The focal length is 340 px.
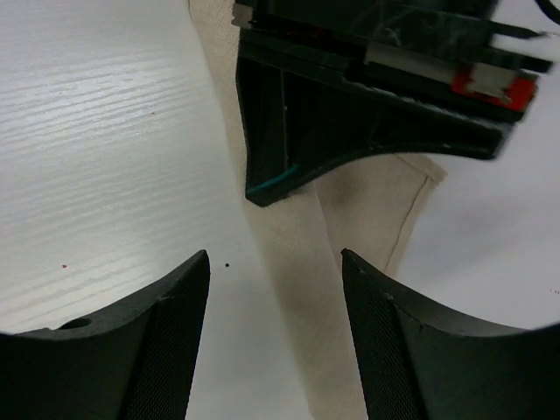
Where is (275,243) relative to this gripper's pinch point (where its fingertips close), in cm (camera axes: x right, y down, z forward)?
(0.0, -0.1, 5.5)

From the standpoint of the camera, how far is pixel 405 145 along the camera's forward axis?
109 millimetres

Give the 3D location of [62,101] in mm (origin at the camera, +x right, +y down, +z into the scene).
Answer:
(-115, -58, 180)

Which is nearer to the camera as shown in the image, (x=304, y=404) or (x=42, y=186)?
(x=42, y=186)

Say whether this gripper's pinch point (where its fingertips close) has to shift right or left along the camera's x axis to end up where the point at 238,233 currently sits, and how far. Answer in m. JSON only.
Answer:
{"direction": "left", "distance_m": 0.022}

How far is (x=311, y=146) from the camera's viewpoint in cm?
14.2

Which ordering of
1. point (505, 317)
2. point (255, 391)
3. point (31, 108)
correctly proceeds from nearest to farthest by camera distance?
point (31, 108), point (255, 391), point (505, 317)

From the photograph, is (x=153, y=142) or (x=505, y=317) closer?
(x=153, y=142)

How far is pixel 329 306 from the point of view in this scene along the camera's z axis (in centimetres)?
21.2

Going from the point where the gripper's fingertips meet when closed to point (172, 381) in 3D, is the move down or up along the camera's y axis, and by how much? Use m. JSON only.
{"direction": "down", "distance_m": 0.029}

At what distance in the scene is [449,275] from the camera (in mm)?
244

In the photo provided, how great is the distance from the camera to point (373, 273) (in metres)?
0.12

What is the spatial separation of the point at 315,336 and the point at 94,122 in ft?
0.59

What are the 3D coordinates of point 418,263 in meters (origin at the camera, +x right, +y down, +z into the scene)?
(0.098, 0.037, 0.238)

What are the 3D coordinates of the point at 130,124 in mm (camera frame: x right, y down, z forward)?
(-82, -48, 188)

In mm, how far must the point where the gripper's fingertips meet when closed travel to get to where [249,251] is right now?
61

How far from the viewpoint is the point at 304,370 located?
21.7 centimetres

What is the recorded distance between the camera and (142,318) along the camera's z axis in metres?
0.08

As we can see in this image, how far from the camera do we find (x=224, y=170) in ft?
0.66

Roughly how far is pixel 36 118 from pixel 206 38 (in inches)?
3.96

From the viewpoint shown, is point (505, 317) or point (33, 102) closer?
point (33, 102)

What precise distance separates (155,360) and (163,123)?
0.468 feet

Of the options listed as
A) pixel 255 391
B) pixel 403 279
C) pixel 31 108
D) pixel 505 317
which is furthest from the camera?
pixel 505 317

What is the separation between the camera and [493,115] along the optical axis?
0.303 feet

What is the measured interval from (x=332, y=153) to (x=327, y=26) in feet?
0.15

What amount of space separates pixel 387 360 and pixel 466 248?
0.19 metres

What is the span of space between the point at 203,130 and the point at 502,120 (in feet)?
0.49
